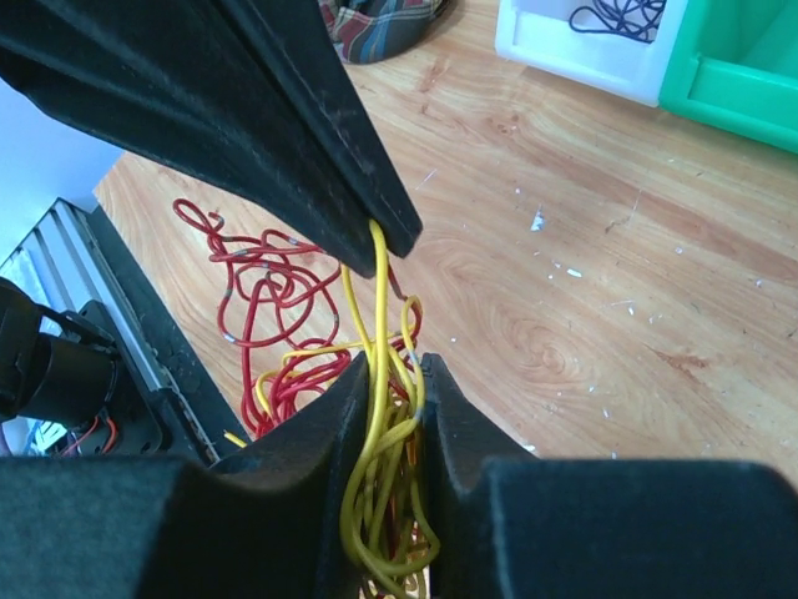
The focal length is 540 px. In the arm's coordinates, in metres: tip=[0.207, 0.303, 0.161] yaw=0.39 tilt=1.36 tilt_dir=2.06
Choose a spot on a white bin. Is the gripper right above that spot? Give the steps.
White bin: at (612, 63)
Where the gripper would land: (541, 458)
Offset right in the image ≈ 0.072 m
Offset up in the image ≈ 0.199 m
Image right, in the arm's axes = (cos(yaw), sin(yaw)) = (cos(0.39), sin(0.39)) = (0.925, 0.380)
Image up, in the arm's axes = (-sin(yaw), cos(yaw)) = (-0.380, 0.925)
Move = offset right * image right + offset up * image up = 0.072 * (0.925, 0.380) + 0.199 * (-0.380, 0.925) = (-0.009, 0.211) m
New position = tip + move = (0.207, 0.303) + (-0.009, 0.211) = (0.198, 0.514) m
Distance to move = sqrt((-0.009)^2 + 0.211^2) = 0.211 m
Lined up (within 0.02 m)? 0.211 >= 0.02, so no
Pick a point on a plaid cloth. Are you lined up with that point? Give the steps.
Plaid cloth: at (374, 25)
Where the gripper would land: (541, 458)
Offset right in the image ≈ -0.099 m
Offset up in the image ≈ 0.354 m
Image right, in the arm's axes = (cos(yaw), sin(yaw)) = (cos(0.39), sin(0.39)) = (0.925, 0.380)
Image up, in the arm's axes = (-sin(yaw), cos(yaw)) = (-0.380, 0.925)
Move = offset right * image right + offset up * image up = -0.099 * (0.925, 0.380) + 0.354 * (-0.380, 0.925) = (-0.226, 0.290) m
New position = tip + move = (0.207, 0.303) + (-0.226, 0.290) = (-0.019, 0.593) m
Distance to move = sqrt((-0.226)^2 + 0.290^2) = 0.368 m
Lined up (within 0.02 m)? 0.368 >= 0.02, so no
